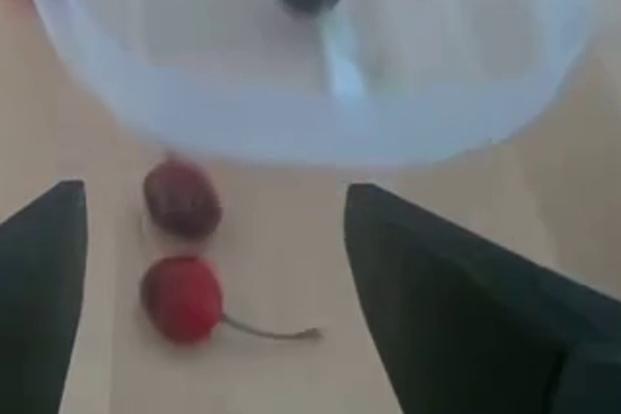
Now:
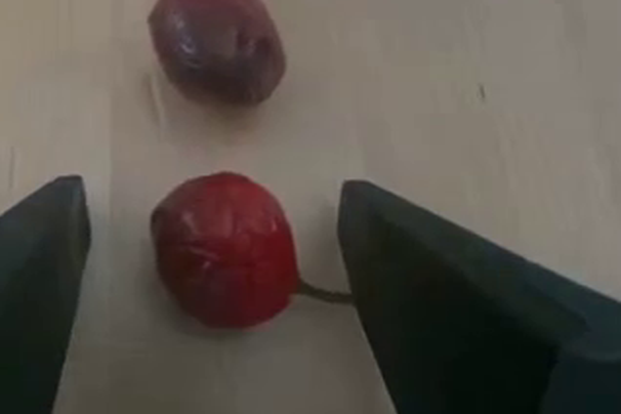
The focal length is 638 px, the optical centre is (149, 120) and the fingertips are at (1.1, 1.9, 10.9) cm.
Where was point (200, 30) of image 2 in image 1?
[172, 193]
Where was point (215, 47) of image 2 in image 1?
[179, 206]
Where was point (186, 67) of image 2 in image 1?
[163, 213]
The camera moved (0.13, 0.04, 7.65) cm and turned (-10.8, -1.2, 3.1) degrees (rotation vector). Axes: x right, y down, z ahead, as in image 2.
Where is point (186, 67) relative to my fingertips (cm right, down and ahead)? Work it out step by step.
Match in image 1: (163, 213)
Lens distortion: small
Without the rotation = (163, 213) rotated by (10.8, 1.2, -3.1) degrees = (178, 91)
Parallax in y = 91 - 67 = 24 px
Pixels from centre = 91 - 120 = -29 px
Depth = (focal length * move down - pixels from centre * move ahead) / parallax = (638 * 0.04 - (-29) * 7.65) / 24 = (25.52 - (-221.85)) / 24 = 247.37 / 24 = 10.3 cm
Right of the camera = (x - centre x) * depth / focal length = (186 - 149) * 10.3 / 638 = 0.6 cm
Down from the camera = (y - centre y) * depth / focal length = (67 - 120) * 10.3 / 638 = -0.9 cm
From the fingertips = (right, down, depth) - fingertips = (0.6, -0.9, 10.3) - (1.1, 1.9, 10.9) = (-0.5, -2.8, -0.6) cm
Between the fingers? no
